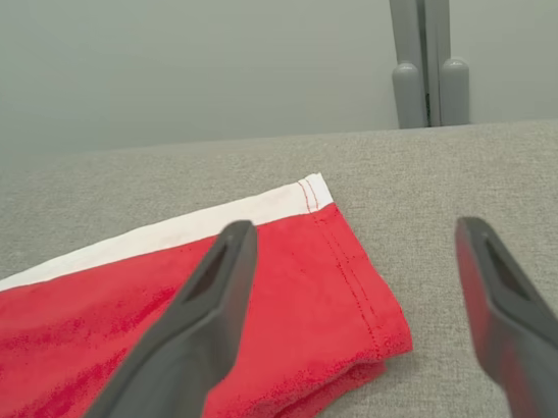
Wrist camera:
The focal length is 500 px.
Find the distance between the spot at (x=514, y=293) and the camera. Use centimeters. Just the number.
8.2
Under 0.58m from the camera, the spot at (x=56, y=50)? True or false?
False
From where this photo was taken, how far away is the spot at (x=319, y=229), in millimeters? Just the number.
308
